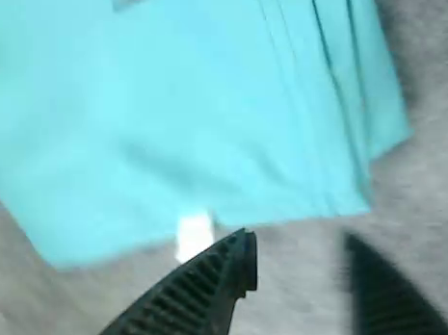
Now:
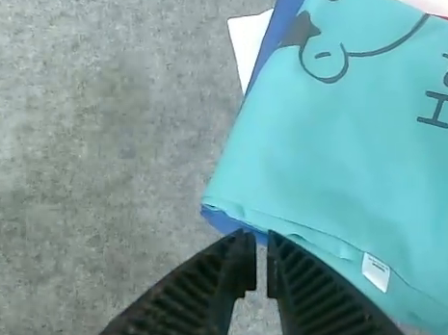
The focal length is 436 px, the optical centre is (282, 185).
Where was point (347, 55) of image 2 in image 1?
out of view
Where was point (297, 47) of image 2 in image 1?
out of view
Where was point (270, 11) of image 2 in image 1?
out of view
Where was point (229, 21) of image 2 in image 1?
out of view
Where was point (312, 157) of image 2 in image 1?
out of view
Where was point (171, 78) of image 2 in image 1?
out of view
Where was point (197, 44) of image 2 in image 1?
out of view
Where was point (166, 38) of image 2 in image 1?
out of view
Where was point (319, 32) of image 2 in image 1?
out of view
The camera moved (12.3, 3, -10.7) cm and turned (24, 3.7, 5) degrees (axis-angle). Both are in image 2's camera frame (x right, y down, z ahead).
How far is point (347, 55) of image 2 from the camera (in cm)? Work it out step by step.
In image 1: out of view, so can't triangulate
Depth by eye ≈ 22.7 cm
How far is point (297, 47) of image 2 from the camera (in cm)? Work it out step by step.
In image 1: out of view, so can't triangulate
Depth by eye ≈ 22.6 cm
